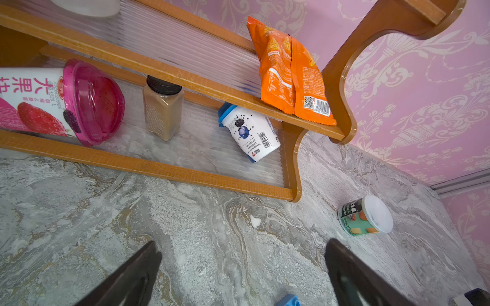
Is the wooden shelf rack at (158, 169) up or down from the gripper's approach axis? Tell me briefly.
It's down in the gripper's frame.
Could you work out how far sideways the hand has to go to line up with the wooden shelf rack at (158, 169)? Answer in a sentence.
In the left-right direction, the wooden shelf rack at (158, 169) is displaced from the claw by 12.7 cm left.
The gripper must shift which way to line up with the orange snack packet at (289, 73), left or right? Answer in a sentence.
Relative to the end effector, the orange snack packet at (289, 73) falls on the right.
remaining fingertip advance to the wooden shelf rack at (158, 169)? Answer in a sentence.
Moving straight along its axis, the tool tip reaches the level of the wooden shelf rack at (158, 169) after 15.7 cm.
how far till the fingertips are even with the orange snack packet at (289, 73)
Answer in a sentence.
The orange snack packet at (289, 73) lies ahead of the gripper tips, along the gripper axis, by 18.5 cm.
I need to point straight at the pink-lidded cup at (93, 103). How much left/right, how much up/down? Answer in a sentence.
The planar move that aligns the end effector with the pink-lidded cup at (93, 103) is 17.7 cm left and 4.3 cm up.
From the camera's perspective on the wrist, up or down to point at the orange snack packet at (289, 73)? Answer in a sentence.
For the jaws to point directly at the orange snack packet at (289, 73), the camera frame direction is up.
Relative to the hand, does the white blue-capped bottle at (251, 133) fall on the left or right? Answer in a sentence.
For alignment with the white blue-capped bottle at (251, 133), the direction of travel is right.
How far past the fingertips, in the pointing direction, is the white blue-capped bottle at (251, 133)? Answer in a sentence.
To be level with the white blue-capped bottle at (251, 133), the gripper must still advance 21.8 cm.
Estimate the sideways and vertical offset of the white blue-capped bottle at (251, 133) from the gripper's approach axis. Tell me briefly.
Go 1.5 cm right and 2.2 cm down.
